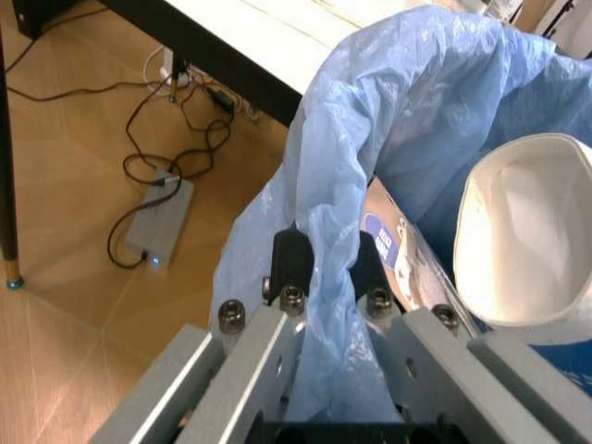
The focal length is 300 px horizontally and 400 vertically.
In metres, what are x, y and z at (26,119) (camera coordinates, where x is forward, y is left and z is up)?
(1.007, 0.904, 0.260)

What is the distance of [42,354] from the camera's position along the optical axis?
29.32 inches

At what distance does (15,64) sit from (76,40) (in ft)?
0.771

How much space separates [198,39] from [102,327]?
77.5 centimetres

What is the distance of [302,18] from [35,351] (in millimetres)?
876

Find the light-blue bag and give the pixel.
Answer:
(370,139)

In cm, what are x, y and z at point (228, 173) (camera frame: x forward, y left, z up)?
(123.8, 27.4, 15.2)

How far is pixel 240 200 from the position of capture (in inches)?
47.11

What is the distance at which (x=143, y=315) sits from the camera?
87.5cm

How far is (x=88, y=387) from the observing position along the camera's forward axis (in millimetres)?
752

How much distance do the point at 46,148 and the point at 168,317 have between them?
1.980ft

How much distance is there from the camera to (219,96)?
1.406 m

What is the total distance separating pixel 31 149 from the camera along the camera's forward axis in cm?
96.8

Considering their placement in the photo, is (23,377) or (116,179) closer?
(23,377)

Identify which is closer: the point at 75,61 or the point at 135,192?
the point at 135,192

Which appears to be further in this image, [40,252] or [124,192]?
[124,192]

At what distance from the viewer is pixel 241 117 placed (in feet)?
4.677

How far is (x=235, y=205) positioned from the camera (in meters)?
1.175

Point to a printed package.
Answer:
[392,246]
